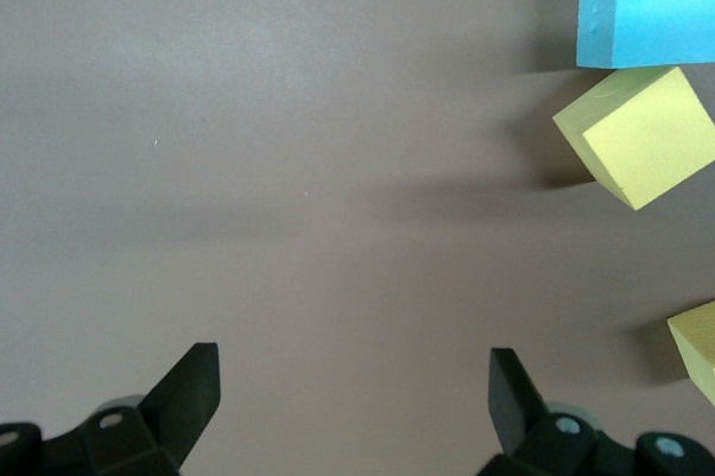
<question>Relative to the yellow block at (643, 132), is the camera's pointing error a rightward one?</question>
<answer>no</answer>
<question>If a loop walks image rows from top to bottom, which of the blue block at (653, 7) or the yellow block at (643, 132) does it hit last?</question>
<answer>the yellow block</answer>
